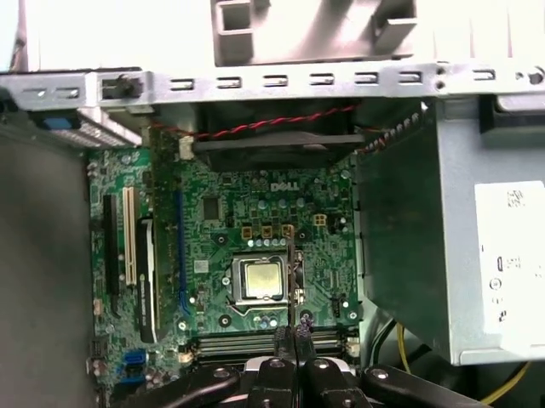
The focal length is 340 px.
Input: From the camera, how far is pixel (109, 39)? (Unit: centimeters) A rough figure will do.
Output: 33 cm
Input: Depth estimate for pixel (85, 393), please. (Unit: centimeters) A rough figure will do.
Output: 29 cm
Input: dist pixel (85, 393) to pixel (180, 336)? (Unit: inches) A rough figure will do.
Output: 4 in
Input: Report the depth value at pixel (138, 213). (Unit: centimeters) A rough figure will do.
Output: 30 cm
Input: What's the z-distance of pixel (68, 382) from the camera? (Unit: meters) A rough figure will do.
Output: 0.27 m
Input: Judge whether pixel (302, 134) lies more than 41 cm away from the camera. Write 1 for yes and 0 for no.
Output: 0
